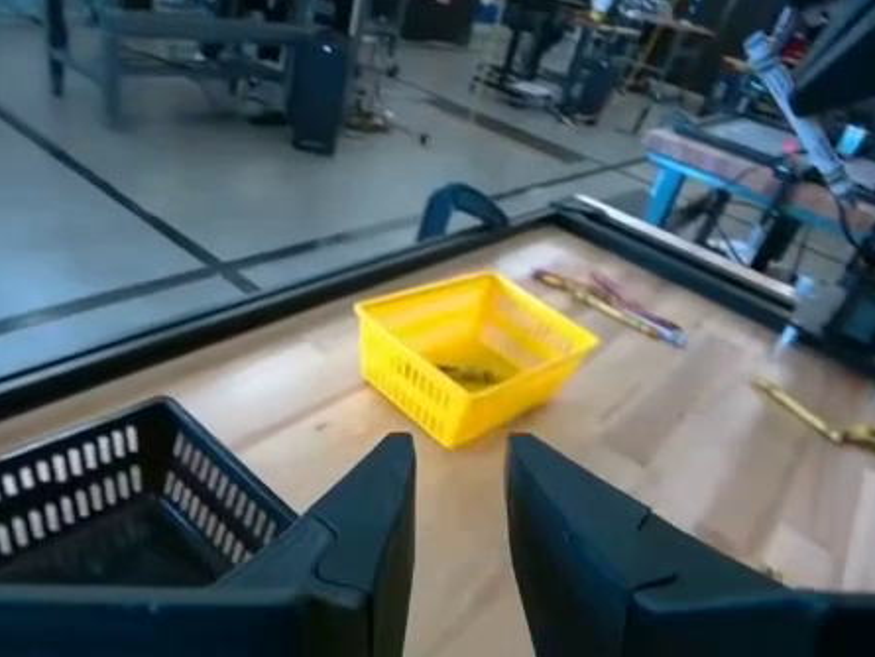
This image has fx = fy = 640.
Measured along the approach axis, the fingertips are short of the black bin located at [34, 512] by 142 mm.
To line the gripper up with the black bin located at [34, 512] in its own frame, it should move 176 mm to the left and 105 mm down.
